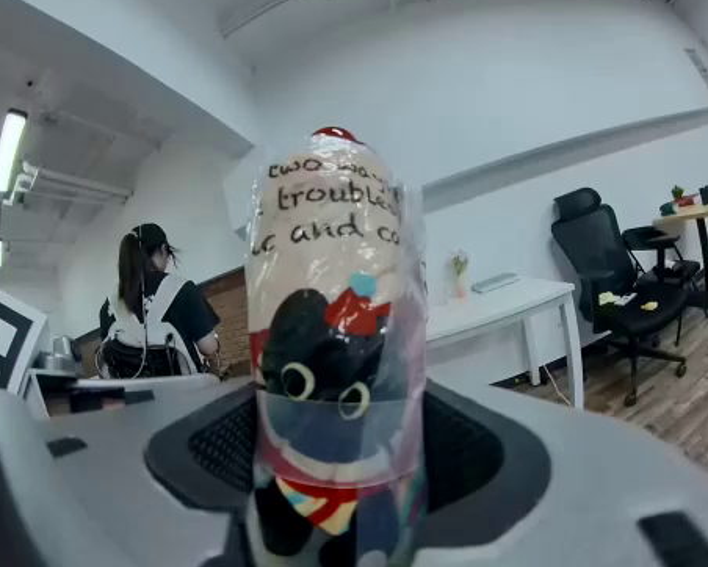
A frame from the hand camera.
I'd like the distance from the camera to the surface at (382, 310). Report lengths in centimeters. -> 6.9 cm
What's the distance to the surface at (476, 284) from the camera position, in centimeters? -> 147.2 cm
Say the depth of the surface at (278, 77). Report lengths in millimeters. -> 1532 mm
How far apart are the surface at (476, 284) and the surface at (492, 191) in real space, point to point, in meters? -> 0.641 m
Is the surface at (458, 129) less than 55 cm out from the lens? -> No
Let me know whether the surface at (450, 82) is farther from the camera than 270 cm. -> No
